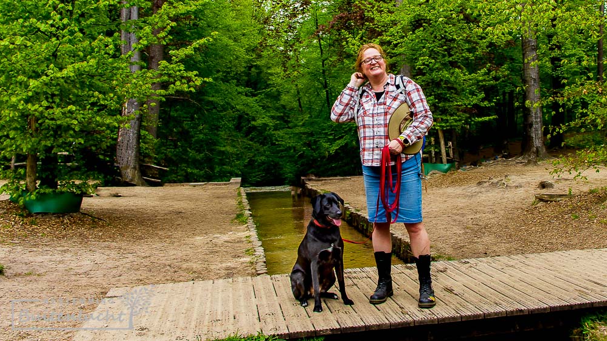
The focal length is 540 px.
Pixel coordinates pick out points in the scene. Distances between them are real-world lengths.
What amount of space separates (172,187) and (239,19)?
13168 mm

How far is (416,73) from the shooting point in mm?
18689

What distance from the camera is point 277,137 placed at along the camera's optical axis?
27.6m

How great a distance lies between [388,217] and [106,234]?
620 cm

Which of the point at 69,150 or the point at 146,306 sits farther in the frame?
the point at 69,150

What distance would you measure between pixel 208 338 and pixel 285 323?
56cm

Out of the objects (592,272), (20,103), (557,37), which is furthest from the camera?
(557,37)

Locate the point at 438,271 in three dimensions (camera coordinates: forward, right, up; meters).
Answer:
(5.23, 1.30, -0.97)

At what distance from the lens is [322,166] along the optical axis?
2778 cm

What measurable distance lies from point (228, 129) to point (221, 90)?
3.15m

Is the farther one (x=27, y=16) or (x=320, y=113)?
(x=320, y=113)

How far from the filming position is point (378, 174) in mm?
4219

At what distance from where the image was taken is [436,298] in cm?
436

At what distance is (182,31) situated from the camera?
2177cm

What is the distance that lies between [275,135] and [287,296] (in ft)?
78.5

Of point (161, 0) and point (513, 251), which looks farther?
point (161, 0)

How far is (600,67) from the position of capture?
67.0 feet

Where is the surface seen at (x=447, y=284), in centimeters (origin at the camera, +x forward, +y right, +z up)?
(475, 126, -99)

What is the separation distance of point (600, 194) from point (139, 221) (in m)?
8.35

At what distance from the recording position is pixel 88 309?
190 inches

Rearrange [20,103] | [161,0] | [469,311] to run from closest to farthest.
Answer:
[469,311], [20,103], [161,0]

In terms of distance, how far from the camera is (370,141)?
4.20 meters

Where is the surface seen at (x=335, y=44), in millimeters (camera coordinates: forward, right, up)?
(23706, 1393, 5516)
